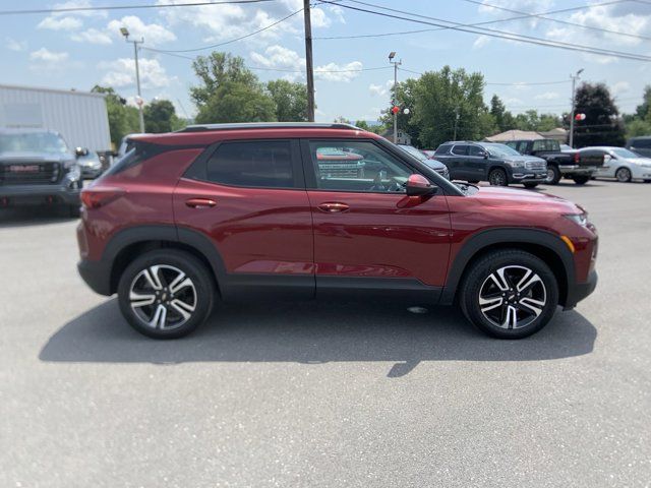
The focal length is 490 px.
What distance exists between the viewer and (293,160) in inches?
155

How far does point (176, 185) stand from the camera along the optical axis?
3895 millimetres

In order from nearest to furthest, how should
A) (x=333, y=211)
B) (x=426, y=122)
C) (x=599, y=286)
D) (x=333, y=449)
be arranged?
1. (x=333, y=449)
2. (x=333, y=211)
3. (x=599, y=286)
4. (x=426, y=122)

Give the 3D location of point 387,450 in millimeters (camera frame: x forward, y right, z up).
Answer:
(2574, 323, -1086)

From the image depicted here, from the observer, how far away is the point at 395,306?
15.6 feet

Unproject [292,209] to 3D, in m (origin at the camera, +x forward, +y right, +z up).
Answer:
(3.80, -0.26, 0.26)

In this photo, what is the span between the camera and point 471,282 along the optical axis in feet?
12.8

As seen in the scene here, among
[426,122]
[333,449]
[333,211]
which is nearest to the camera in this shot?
[333,449]

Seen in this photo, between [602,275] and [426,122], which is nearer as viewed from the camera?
[602,275]

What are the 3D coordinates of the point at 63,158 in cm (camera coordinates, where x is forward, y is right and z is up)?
(1047, -559, 183)

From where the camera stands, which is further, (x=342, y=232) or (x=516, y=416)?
(x=342, y=232)

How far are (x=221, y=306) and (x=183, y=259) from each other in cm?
106

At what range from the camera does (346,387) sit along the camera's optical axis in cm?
322

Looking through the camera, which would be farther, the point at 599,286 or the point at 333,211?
the point at 599,286

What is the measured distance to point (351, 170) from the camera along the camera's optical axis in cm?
397

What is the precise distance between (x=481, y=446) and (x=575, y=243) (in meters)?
2.00

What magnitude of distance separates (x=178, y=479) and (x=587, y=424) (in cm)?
224

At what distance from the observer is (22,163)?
9.86m

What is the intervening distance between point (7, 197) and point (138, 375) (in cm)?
824

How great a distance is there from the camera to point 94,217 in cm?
392

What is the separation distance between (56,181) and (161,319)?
25.6 ft

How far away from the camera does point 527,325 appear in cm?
396

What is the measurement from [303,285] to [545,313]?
6.43 ft
